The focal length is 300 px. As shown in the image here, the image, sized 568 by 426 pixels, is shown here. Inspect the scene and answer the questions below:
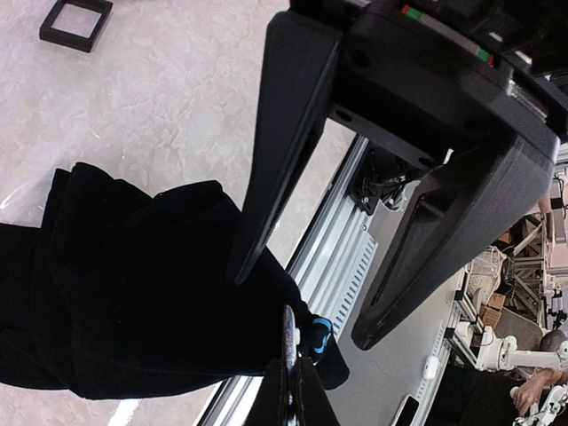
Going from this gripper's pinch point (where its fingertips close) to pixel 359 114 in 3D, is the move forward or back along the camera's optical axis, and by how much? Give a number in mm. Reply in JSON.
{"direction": "forward", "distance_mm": 19}

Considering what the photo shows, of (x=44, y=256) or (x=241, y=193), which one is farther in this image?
(x=241, y=193)

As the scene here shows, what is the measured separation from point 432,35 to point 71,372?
0.34 m

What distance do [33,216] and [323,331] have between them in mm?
286

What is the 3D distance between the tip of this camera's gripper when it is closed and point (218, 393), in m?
0.30

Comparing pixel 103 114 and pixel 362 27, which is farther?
pixel 103 114

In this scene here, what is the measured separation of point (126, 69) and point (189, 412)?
406 mm

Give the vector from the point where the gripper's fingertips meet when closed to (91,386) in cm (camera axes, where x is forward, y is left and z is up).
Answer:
(11.9, 17.2, -10.5)

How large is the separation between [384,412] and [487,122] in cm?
63.1

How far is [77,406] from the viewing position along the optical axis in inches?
8.91

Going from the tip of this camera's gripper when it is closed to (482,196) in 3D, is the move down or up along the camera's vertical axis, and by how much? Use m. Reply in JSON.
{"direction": "up", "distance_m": 0.056}

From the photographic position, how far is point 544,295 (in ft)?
7.18

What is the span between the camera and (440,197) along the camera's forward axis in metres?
0.10

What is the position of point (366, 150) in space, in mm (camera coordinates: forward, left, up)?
(534, -147, 106)

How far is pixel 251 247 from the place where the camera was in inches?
3.51

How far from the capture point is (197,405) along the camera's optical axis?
30.7 centimetres

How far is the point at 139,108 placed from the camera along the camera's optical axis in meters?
0.31

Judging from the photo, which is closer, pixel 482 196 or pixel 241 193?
pixel 482 196

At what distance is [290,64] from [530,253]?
13.726 feet

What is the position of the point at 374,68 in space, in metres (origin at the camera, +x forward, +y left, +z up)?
(0.078, -0.025, 0.039)

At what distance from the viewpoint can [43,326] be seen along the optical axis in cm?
21.0

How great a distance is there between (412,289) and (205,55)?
1.296 feet

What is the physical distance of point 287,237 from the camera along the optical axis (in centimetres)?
41.8

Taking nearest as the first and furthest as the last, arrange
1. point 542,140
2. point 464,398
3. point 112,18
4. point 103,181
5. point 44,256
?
point 542,140 → point 44,256 → point 103,181 → point 112,18 → point 464,398

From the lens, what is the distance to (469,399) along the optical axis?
0.69 m

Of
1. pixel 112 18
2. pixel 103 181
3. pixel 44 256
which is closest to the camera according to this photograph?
pixel 44 256

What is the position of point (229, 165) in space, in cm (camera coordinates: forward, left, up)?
(37.7, 6.6, 5.5)
